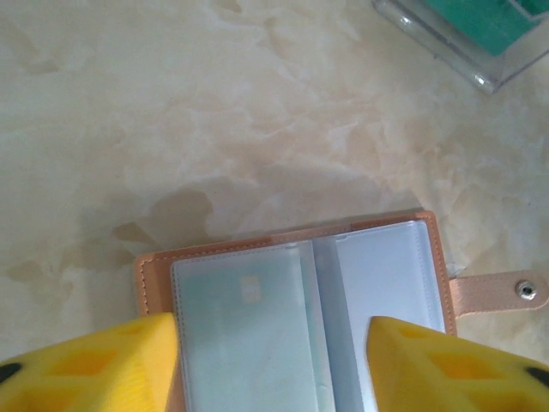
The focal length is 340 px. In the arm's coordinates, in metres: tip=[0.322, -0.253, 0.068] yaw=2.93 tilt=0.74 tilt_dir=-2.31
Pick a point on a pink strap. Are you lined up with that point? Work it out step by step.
Pink strap: pixel (502, 290)
Going straight down, the gripper lands at: (223, 311)
Gap right in the picture ≈ 0.161 m
Gap up in the picture ≈ 0.005 m
Picture right, in the arm's axes = (cos(yaw), sin(yaw)) = (cos(2.93), sin(2.93)) = (-0.978, 0.210)
Picture up, in the arm's axes = (-sin(yaw), cos(yaw)) = (-0.210, -0.978)
Move = gap right × picture right + gap up × picture up = 0.161 × (-0.978, 0.210) + 0.005 × (-0.210, -0.978) = (-0.159, 0.029) m
Goal = tip + move = (0.322, -0.253) + (-0.159, 0.029) = (0.163, -0.224) m
Length of the move = √((-0.159)² + 0.029²) = 0.162 m
Lined up (within 0.02 m)? 0.162 ≥ 0.02, so no
